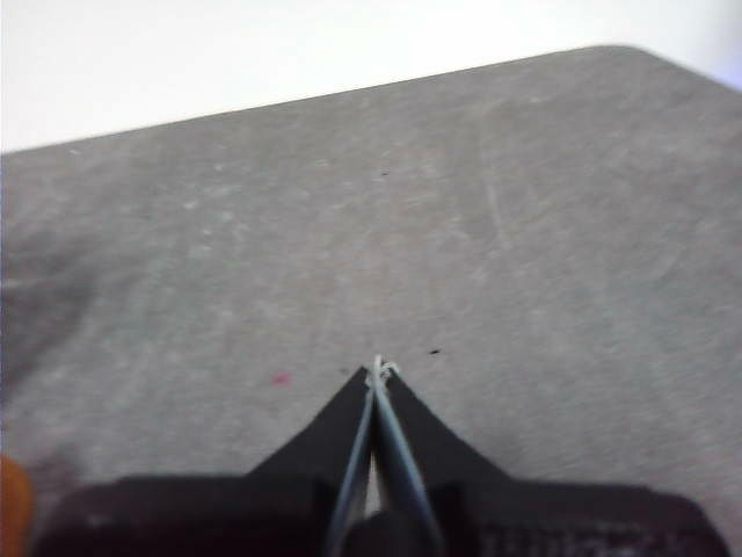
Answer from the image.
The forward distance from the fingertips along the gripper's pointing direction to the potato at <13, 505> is 6.4 cm.
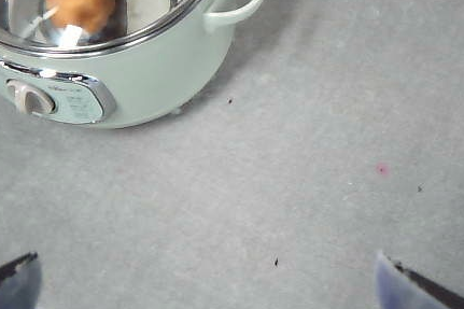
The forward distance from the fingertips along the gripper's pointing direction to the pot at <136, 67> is 26.5 cm.
